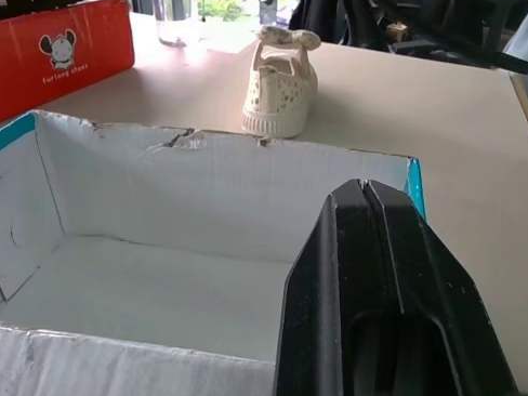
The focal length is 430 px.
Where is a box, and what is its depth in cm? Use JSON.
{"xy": [40, 56], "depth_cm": 41.4}
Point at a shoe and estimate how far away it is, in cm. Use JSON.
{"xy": [282, 81], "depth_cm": 39.2}
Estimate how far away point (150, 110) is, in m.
0.446
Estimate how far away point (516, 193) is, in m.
0.372
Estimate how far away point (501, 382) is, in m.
0.056
